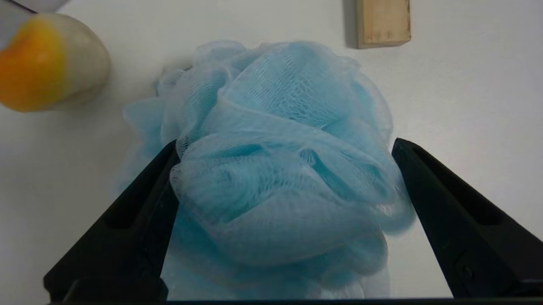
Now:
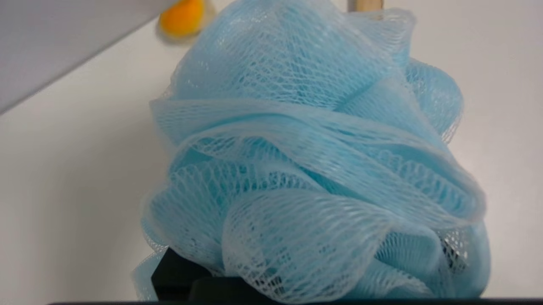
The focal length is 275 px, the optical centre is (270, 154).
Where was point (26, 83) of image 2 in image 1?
out of view
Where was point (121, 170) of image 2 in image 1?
out of view
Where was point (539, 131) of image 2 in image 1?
out of view
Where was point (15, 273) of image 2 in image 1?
out of view
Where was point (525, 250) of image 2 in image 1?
out of view
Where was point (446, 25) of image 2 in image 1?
[504, 34]
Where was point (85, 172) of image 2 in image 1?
out of view
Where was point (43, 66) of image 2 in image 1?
out of view
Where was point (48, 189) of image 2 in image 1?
out of view
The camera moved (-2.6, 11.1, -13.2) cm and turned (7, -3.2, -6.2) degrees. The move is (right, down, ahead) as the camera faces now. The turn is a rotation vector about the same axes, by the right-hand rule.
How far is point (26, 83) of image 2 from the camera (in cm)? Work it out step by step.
Match in image 1: out of view, so can't triangulate
Estimated depth ~ 33.4 cm
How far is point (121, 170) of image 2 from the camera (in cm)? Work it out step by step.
Match in image 1: out of view, so can't triangulate
Estimated depth ~ 33.9 cm
